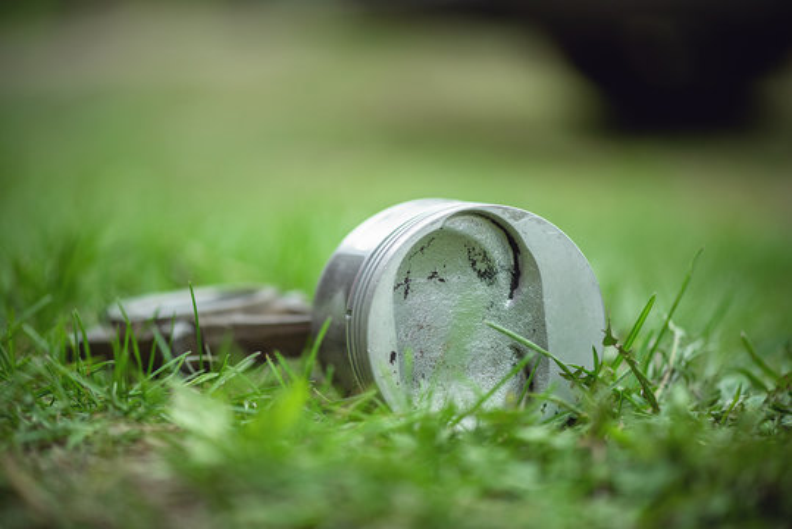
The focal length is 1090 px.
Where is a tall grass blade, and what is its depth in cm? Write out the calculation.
Location: (675, 306)
Opposite edges: (647, 362), (701, 249)
Size in pixels = √((701 − 647)² + (362 − 249)²) = 125 px
Real size ≈ 5.0 cm
Distance = focal length × real size / size in pixels = 1090 × 5.0 / 125 = 43.6 cm
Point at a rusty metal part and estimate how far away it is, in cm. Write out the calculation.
Location: (215, 322)
Opposite edges: (80, 340), (309, 316)
Size in pixels = √((309 − 80)² + (340 − 316)²) = 230 px
Real size ≈ 10.2 cm
Distance = focal length × real size / size in pixels = 1090 × 10.2 / 230 = 48.3 cm
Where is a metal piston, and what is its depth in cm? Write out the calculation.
Location: (451, 304)
Opposite edges: (313, 310), (601, 299)
Size in pixels = √((601 − 313)² + (310 − 299)²) = 288 px
Real size ≈ 11.3 cm
Distance = focal length × real size / size in pixels = 1090 × 11.3 / 288 = 42.8 cm
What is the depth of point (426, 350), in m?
0.420
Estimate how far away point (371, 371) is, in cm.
40.7
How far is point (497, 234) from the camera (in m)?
0.432
